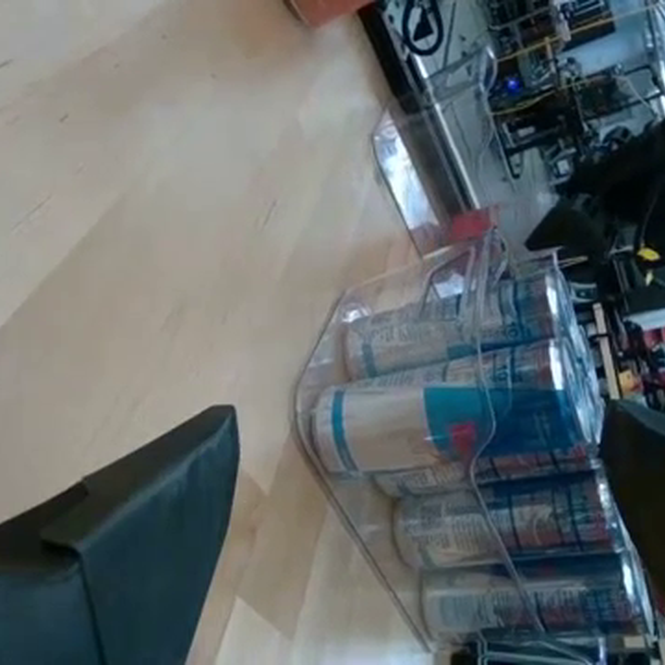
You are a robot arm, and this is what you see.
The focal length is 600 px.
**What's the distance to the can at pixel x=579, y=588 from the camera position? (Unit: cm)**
35.0 centimeters.

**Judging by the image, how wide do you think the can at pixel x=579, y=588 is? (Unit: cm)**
4.1 centimeters.

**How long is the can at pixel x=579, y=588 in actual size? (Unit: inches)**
5.2 inches.

